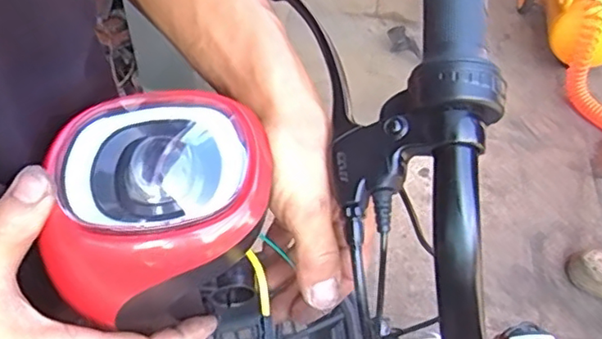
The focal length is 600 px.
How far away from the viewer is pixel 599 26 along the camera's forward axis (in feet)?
5.416

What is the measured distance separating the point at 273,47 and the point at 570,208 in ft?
4.606

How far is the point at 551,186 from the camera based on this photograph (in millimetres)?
1589

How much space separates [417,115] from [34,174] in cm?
18.0

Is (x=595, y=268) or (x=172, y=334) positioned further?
(x=595, y=268)

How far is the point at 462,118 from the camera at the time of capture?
287 millimetres

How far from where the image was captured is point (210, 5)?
0.342 m

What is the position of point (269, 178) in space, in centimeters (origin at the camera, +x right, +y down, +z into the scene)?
(-1.6, 0.5, 30.4)

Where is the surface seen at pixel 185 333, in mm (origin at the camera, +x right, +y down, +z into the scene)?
(-59, 84, 314)

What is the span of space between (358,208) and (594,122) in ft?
5.311

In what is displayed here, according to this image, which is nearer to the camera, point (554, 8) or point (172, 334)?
point (172, 334)

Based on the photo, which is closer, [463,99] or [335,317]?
[463,99]

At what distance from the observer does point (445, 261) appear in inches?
11.56

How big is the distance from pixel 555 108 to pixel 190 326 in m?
1.703

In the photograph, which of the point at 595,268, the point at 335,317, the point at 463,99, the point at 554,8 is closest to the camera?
the point at 463,99

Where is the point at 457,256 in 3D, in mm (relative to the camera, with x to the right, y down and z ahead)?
(77, 43, 291)

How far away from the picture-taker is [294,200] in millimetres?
300

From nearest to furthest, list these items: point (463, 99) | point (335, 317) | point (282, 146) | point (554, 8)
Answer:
point (463, 99)
point (282, 146)
point (335, 317)
point (554, 8)

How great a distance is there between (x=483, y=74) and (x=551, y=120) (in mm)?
1623

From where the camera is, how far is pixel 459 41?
29.7 cm

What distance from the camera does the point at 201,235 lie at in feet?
0.963

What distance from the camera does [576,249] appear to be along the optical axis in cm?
140.8

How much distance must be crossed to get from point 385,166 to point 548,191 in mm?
1432
